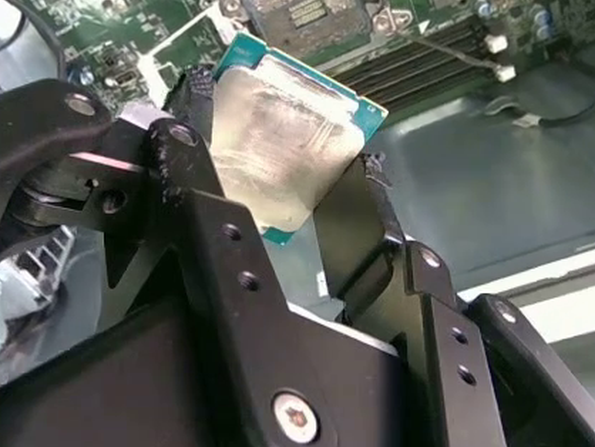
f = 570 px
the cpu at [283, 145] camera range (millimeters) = 146
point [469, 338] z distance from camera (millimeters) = 100
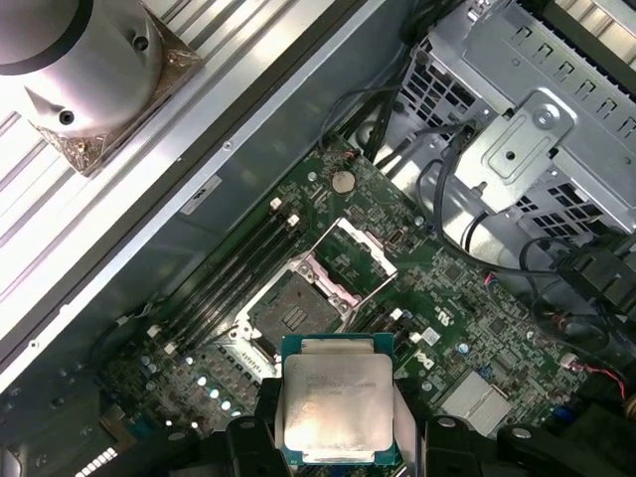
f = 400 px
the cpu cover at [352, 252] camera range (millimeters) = 342
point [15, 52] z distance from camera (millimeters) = 268
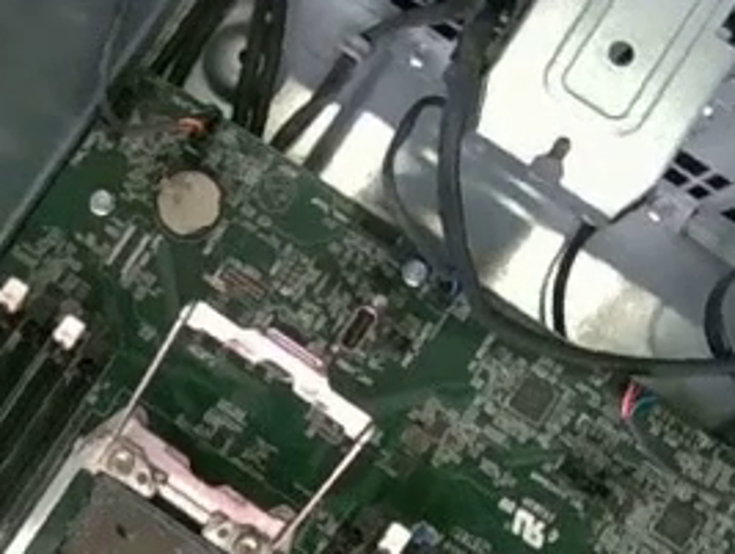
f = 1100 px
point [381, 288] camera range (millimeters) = 349
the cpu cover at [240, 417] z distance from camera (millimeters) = 336
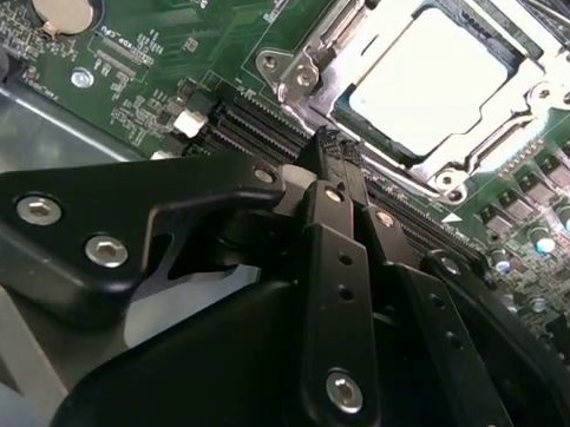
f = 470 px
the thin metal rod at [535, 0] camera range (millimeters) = 143
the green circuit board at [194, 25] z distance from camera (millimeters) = 157
